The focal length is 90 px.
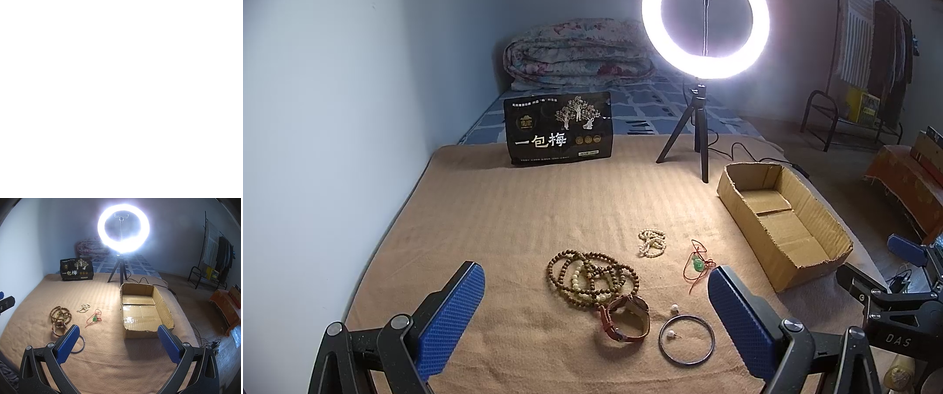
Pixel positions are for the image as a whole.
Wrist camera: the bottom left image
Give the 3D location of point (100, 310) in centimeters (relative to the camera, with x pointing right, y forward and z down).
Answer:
(-7.7, 37.3, 5.0)

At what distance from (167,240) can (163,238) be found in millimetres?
95

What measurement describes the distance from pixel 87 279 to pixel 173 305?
1.804 feet

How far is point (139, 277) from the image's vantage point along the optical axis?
0.66 m

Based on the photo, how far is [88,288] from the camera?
512 millimetres

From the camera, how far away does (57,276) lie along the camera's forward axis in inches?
24.69

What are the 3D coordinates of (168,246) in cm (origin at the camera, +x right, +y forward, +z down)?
(97.9, 141.6, -101.6)

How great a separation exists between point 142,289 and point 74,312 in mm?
337

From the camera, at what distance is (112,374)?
0.19m

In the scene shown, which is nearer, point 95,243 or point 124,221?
point 124,221

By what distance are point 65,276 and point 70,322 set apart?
38.6cm

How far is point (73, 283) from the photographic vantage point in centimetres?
55.1

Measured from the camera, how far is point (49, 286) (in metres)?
0.51

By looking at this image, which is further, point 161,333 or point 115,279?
point 115,279

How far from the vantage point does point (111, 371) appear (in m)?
0.19

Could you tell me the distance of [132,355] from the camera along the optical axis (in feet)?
0.77

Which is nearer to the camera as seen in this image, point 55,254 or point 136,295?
point 136,295
